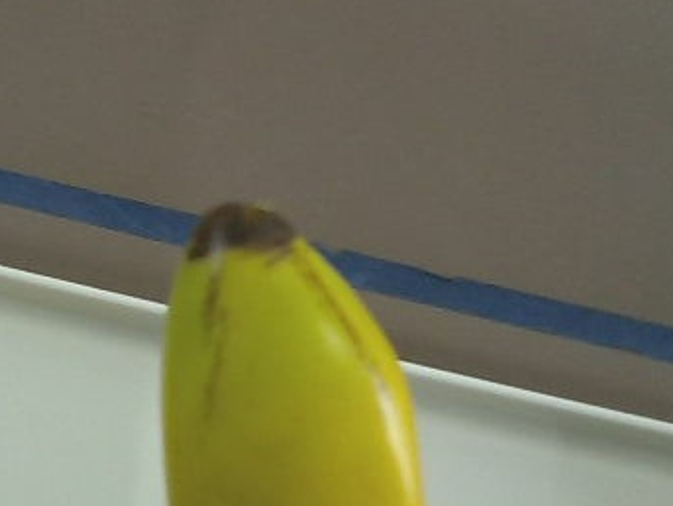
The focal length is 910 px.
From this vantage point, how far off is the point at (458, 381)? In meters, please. approximately 0.256 meters
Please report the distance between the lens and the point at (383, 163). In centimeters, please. approximately 27.0 centimeters
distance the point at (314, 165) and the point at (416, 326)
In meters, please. approximately 0.055 meters
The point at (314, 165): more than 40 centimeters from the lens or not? no
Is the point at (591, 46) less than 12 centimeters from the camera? no
